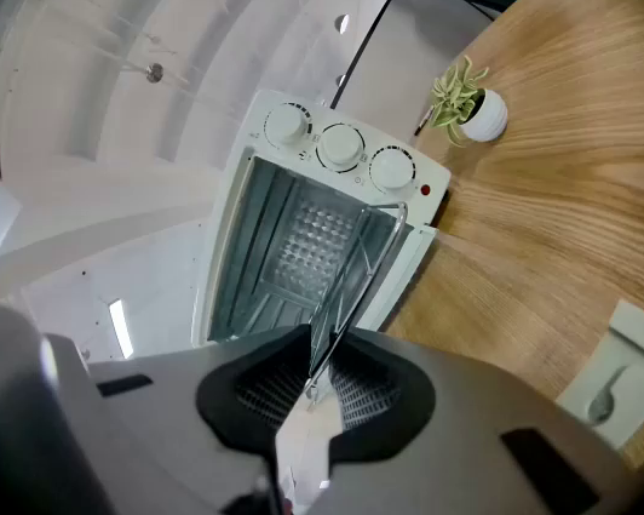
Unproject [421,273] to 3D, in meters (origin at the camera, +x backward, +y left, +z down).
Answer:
(-0.210, -0.123, 0.021)

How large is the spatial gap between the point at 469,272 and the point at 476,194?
87 millimetres

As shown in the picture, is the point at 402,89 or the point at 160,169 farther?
the point at 160,169

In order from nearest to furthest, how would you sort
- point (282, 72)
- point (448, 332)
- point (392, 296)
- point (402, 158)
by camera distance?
point (448, 332), point (402, 158), point (392, 296), point (282, 72)

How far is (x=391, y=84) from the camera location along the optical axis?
0.359 m

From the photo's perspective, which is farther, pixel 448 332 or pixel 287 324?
pixel 287 324

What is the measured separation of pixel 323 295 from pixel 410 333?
336 millimetres

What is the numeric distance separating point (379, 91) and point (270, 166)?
0.422 meters

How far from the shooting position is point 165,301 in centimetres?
335.6

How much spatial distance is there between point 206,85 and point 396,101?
3.539 meters

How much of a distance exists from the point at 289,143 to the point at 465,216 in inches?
8.09

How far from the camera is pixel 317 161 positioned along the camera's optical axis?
175 mm

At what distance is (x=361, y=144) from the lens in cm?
16.2

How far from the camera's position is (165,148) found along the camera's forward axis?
2.030 metres

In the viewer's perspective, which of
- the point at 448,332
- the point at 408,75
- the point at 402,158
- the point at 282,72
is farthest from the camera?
the point at 282,72

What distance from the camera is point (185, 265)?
11.977 ft

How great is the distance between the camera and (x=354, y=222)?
1.433 ft

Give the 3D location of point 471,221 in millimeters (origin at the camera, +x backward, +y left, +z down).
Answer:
(-154, -154, -34)

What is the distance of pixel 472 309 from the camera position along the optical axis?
0.406 feet

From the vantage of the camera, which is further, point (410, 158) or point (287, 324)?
point (287, 324)

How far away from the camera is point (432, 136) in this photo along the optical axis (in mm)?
292

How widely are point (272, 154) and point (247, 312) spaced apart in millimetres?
340

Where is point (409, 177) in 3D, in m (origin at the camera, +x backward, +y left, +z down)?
(-0.166, -0.091, -0.081)
